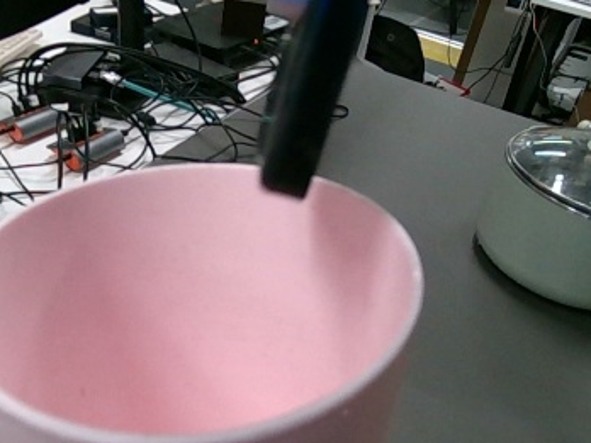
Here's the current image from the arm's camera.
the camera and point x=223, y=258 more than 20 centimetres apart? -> no
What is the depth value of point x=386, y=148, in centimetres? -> roughly 108.8 centimetres
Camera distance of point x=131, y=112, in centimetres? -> roughly 100.6 centimetres
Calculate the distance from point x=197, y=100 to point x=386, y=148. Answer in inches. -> roughly 12.4 inches
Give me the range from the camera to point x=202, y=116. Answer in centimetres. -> roughly 106.6 centimetres
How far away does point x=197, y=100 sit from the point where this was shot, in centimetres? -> roughly 108.1 centimetres
